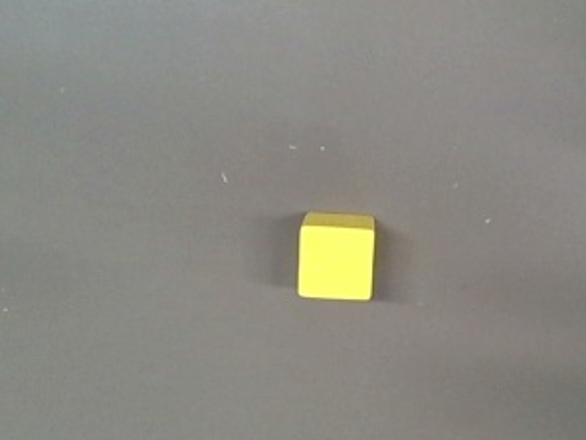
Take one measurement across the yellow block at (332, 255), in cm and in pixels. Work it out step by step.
Physical size ≈ 5.1 cm
Edges: (298, 254), (374, 258)
Size in the image = √((374 - 298)² + (258 - 254)²) = 76 px
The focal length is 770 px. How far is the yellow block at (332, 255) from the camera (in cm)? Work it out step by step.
Depth = focal length · physical size / size in the image = 770 · 5.1 / 76 = 51.7 cm
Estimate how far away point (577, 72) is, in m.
0.547
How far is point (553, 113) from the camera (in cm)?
55.2
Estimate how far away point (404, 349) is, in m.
0.580
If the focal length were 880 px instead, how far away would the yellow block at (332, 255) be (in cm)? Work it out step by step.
Depth = focal length · physical size / size in the image = 880 · 5.1 / 76 = 59.1 cm
